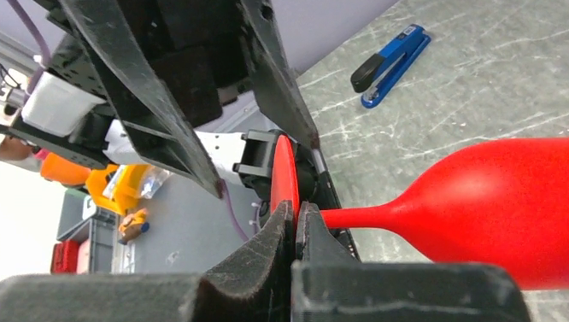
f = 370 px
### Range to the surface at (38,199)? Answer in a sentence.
The distance from the camera to the surface at (38,199) comes out to 106.1 inches.

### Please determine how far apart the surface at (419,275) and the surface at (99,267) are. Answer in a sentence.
distance from the surface at (419,275) to the surface at (99,267) is roughly 102.3 inches

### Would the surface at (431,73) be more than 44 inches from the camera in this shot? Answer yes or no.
no

